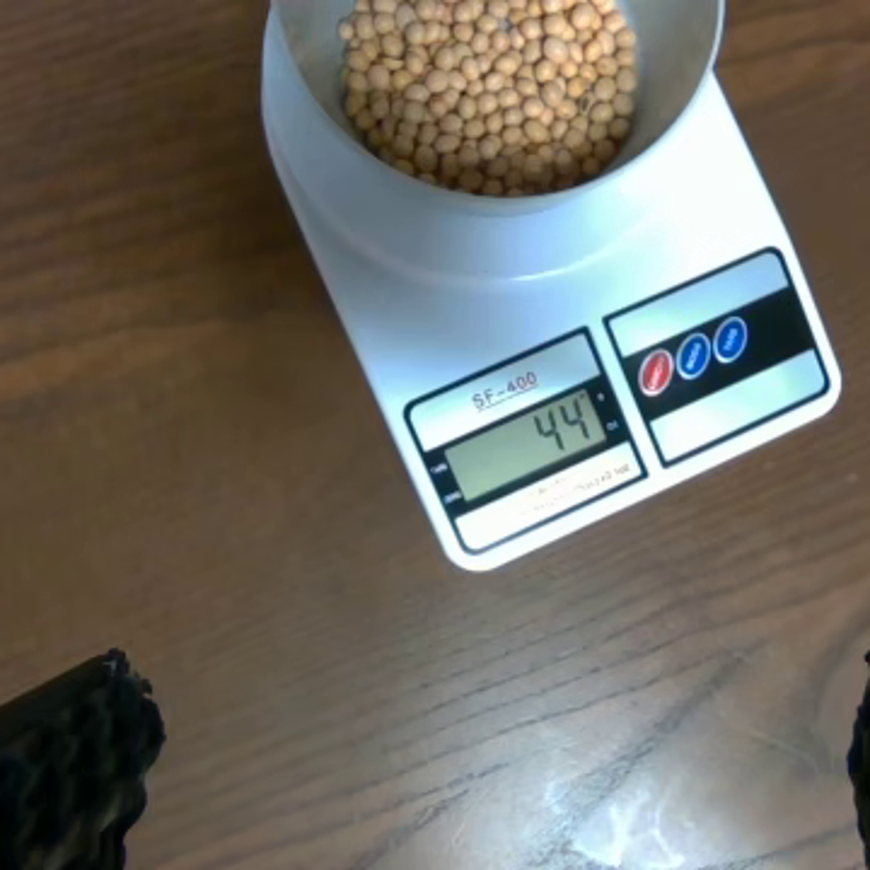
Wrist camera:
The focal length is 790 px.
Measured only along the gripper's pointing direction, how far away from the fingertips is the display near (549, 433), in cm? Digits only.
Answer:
16.6
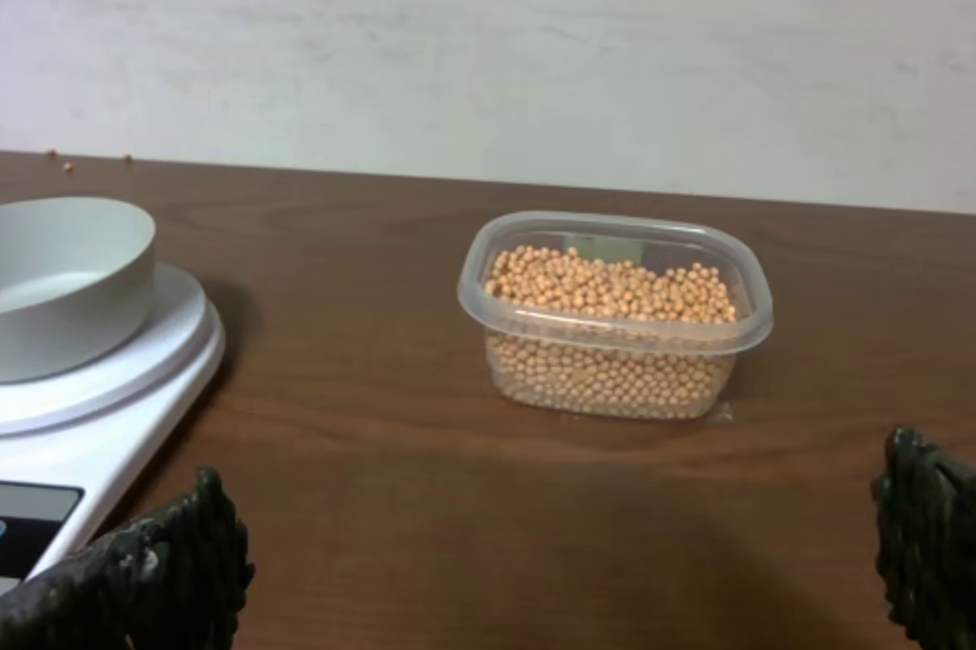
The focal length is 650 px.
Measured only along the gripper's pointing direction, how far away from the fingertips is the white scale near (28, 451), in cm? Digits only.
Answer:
15.4
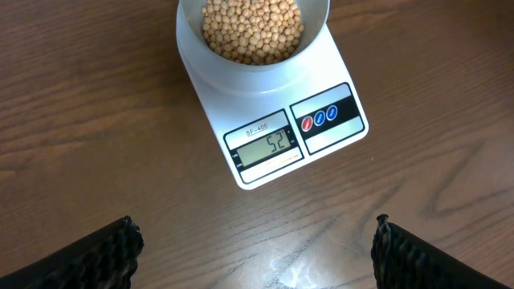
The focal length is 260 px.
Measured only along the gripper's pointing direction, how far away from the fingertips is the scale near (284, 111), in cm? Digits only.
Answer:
18.1
